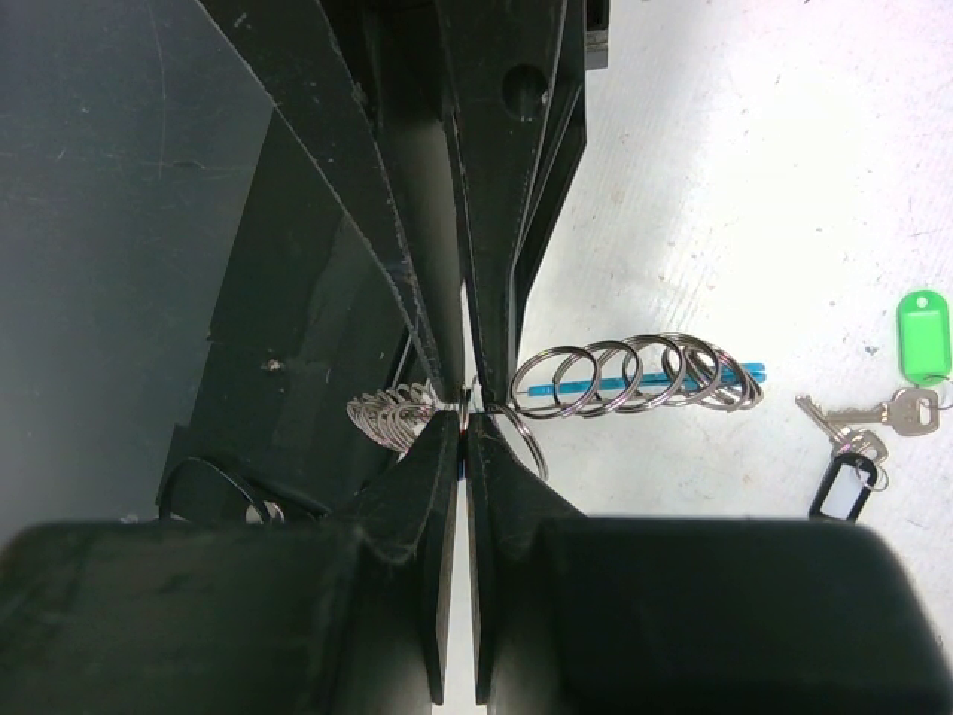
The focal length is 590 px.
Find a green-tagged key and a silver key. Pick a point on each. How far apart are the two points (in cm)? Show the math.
Green-tagged key: pixel (920, 312), depth ~ 29.8 cm
Silver key: pixel (912, 413), depth ~ 30.3 cm
Difference across the image ~ 5.3 cm
Depth difference = 30.3 - 29.8 = 0.5 cm
Straight-line distance = sqrt(difference across the image**2 + depth difference**2) = sqrt(5.3**2 + 0.5**2) = 5.3 cm
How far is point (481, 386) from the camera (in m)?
0.143
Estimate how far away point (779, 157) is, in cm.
31.0
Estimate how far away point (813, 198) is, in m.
0.307
